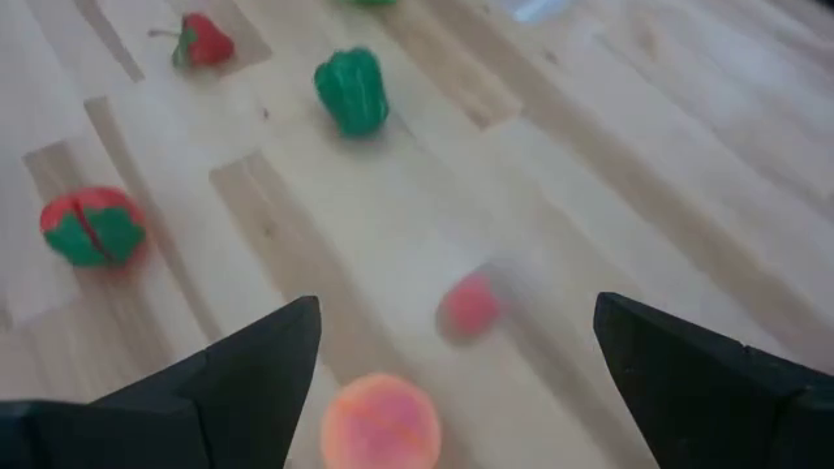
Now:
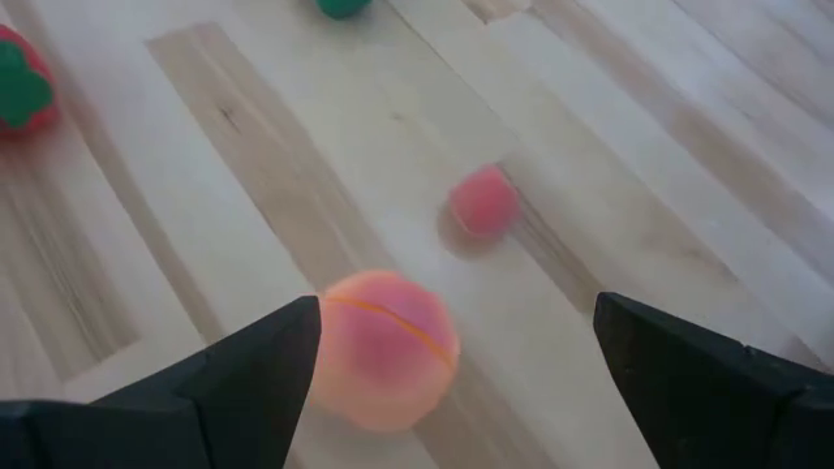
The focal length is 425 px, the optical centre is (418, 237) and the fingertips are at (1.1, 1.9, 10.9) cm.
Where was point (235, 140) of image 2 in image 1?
[275, 256]
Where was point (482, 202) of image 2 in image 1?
[468, 305]
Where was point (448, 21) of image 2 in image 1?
[449, 130]
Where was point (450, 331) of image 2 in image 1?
[429, 426]
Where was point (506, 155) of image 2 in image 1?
[496, 254]
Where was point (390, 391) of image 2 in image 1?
out of view
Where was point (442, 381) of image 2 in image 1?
[420, 467]
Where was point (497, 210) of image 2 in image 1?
[481, 311]
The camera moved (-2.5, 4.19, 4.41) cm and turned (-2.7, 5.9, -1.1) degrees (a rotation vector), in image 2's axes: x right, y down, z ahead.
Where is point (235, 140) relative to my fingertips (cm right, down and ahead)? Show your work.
Match in image 1: (275, 256)
Lens distortion: small
Without the rotation = (275, 256) rotated by (2.7, -5.9, 1.1) degrees = (224, 233)
Parallax in y = 233 − 140 = 93 px
Pixels from centre = 233 − 237 = -4 px
Depth = (focal length × move down − pixels from centre × move ahead) / parallax = (425 × 4.19 − (-4) × 4.41) / 93 = (1780.75 − (-17.64)) / 93 = 1798.39 / 93 = 19.3 cm
Right of the camera = (x − centre x) × depth / focal length = (235 − 418) × 19.3 / 425 = -8.3 cm
Down from the camera = (y − centre y) × depth / focal length = (140 − 237) × 19.3 / 425 = -4.4 cm
From the fingertips = (right, down, depth) − fingertips = (-8.3, -4.4, 19.3) − (1.1, 1.9, 10.9) = (-9.4, -6.3, 8.4) cm
Would closing now pinch that exact spot? no
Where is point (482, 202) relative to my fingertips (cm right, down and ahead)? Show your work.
Match in image 1: (468, 305)
Lens distortion: small
Without the rotation = (468, 305) rotated by (2.7, -5.9, 1.1) degrees = (423, 285)
Parallax in y = 285 − 202 = 83 px
Pixels from centre = 285 − 237 = 48 px
Depth = (focal length × move down − pixels from centre × move ahead) / parallax = (425 × 4.19 − 48 × 4.41) / 83 = (1780.75 − 211.68) / 83 = 1569.07 / 83 = 18.9 cm
Right of the camera = (x − centre x) × depth / focal length = (482 − 418) × 18.9 / 425 = 2.8 cm
Down from the camera = (y − centre y) × depth / focal length = (202 − 237) × 18.9 / 425 = -1.6 cm
From the fingertips = (right, down, depth) − fingertips = (2.8, -1.6, 18.9) − (1.1, 1.9, 10.9) = (1.7, -3.5, 8.0) cm
Would closing now pinch that exact spot? no
